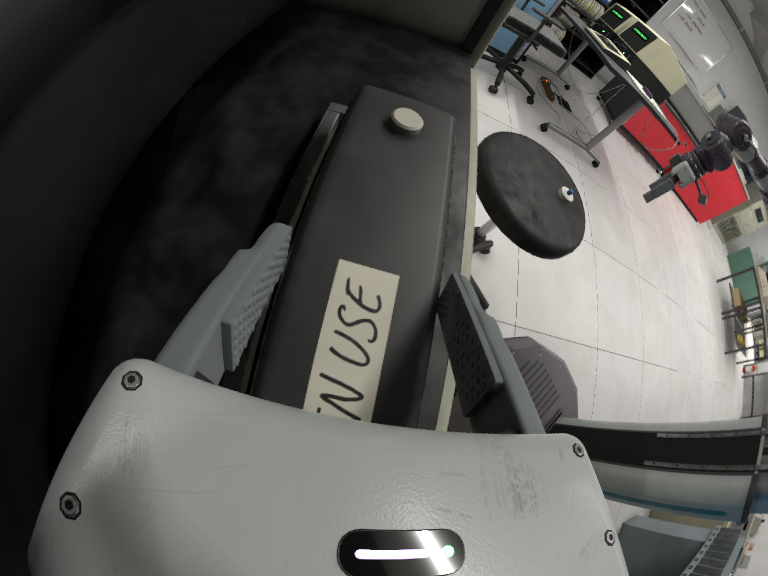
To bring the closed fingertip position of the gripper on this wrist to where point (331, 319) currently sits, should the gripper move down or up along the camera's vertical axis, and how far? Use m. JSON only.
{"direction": "down", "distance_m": 0.026}

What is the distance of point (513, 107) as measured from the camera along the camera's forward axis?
5.168ft

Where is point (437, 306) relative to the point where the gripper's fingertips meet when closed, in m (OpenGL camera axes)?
(0.036, -0.022, -0.006)

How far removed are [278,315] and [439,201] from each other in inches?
4.21

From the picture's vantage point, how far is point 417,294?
0.14 metres

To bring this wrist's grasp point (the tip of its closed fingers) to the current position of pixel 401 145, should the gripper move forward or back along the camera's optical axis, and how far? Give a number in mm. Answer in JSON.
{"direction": "forward", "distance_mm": 20}

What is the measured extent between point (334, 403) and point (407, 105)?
0.19 m

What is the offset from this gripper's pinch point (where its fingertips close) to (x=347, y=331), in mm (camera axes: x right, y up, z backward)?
(-9, -31, 18)

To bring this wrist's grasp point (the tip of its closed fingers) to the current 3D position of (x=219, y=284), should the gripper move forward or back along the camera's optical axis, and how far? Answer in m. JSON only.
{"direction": "back", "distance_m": 0.066}

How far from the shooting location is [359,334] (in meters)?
0.13

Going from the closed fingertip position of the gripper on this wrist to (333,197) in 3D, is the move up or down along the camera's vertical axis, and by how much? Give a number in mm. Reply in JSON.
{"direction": "up", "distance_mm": 35}

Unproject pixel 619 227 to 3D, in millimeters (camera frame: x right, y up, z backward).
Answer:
(1681, 432, -1580)

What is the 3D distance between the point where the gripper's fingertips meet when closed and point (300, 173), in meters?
0.10

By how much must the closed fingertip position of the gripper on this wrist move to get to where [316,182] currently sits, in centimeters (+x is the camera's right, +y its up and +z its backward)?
(-2.9, 4.6, -0.4)

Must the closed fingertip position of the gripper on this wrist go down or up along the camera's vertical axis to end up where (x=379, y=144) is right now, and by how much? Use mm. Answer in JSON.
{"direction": "up", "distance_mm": 75}

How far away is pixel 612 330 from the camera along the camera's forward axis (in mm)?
1286

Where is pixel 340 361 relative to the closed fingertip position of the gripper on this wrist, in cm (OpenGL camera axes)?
(-1.1, -4.4, 2.2)

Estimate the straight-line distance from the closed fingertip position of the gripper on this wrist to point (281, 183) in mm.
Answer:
113

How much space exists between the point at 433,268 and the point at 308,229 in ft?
0.21

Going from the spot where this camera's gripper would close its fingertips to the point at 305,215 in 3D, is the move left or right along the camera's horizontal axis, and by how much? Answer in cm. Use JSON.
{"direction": "left", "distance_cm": 3.2}
